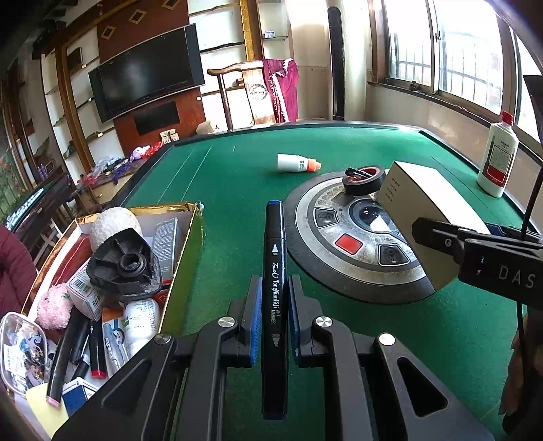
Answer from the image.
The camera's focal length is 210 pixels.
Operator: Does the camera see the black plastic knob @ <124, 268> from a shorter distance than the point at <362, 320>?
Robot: Yes.
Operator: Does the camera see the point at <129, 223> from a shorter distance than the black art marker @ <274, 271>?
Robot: No.
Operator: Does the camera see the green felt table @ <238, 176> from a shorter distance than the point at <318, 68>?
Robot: Yes.
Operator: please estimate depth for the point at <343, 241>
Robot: 20.2 cm.
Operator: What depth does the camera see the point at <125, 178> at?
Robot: I'd estimate 156.1 cm.
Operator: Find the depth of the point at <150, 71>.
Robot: The depth is 121.1 cm.
